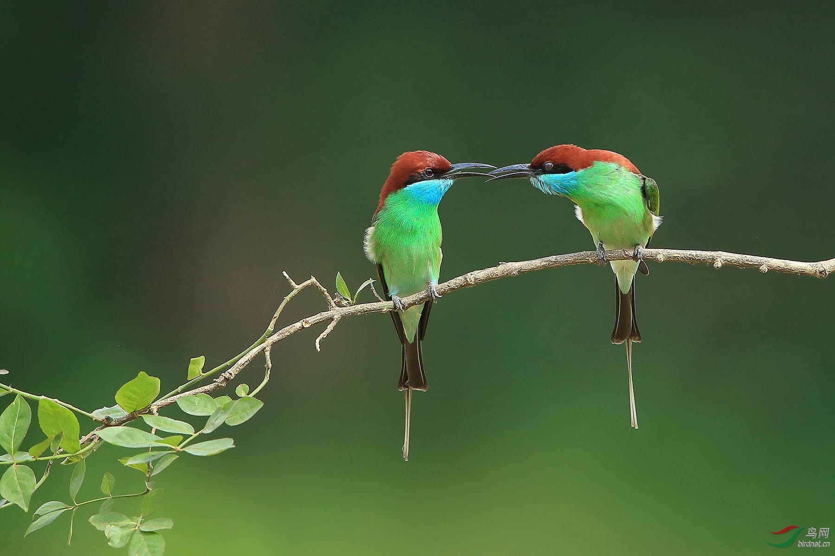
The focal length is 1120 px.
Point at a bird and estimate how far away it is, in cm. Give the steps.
Pixel: (412, 251)
Opposite edges: (404, 458), (419, 151)
Size in the image = sqrt((419 - 404)**2 + (458 - 151)**2) = 307 px
Actual size ~ 20.5 cm
Depth = focal length * actual size / size in the image = 1120 * 20.5 / 307 = 74.8 cm
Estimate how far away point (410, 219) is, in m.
0.73
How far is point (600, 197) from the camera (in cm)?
69.3
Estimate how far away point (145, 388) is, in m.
0.53
